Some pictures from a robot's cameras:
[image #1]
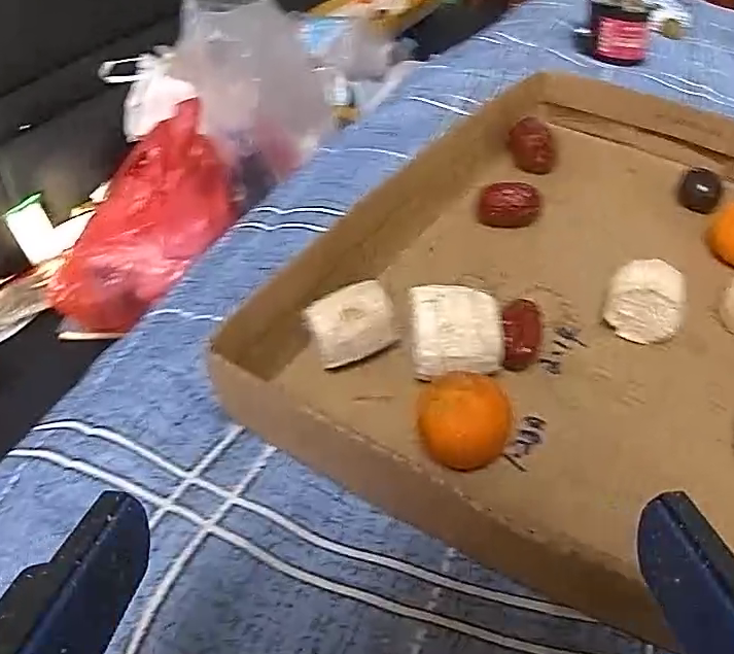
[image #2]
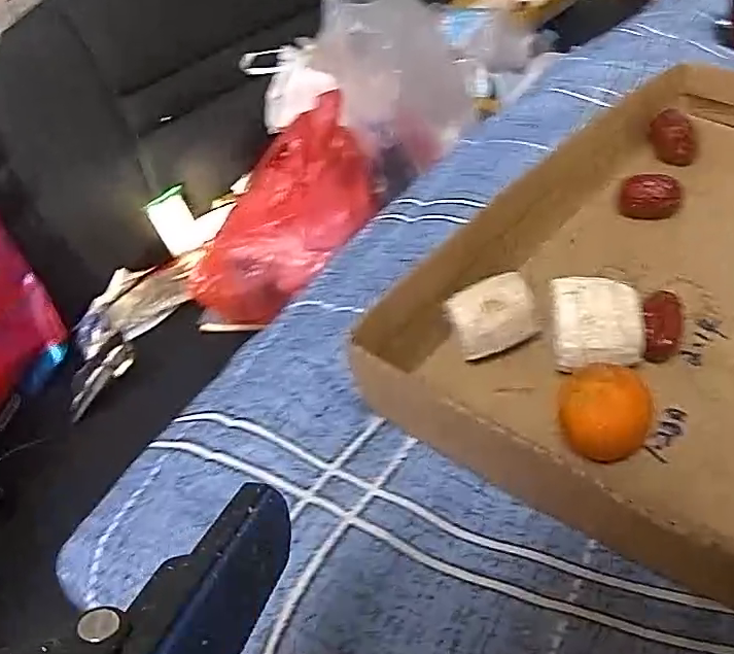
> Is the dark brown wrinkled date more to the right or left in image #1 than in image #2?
Left
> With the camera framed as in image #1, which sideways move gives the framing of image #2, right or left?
Left
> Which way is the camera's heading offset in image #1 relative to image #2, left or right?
Right
